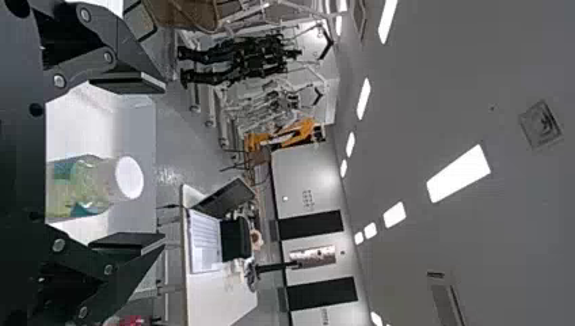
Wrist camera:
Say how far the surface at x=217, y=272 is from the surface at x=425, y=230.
315.4 cm

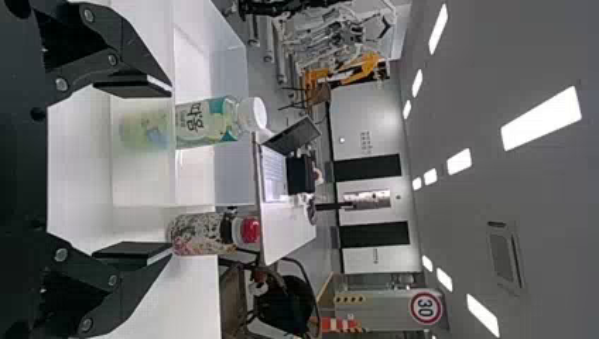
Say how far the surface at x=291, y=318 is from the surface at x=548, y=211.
246.1 cm

